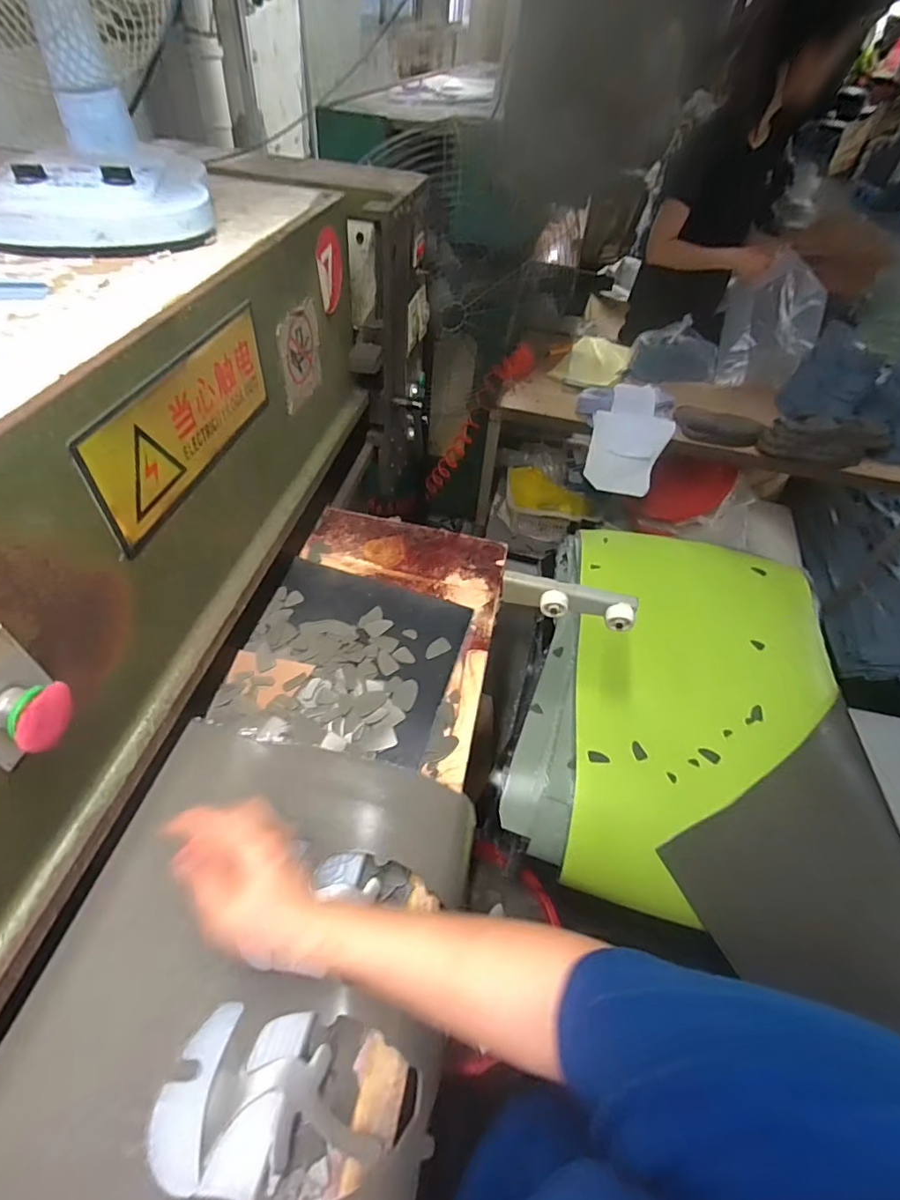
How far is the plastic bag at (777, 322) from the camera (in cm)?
141.9
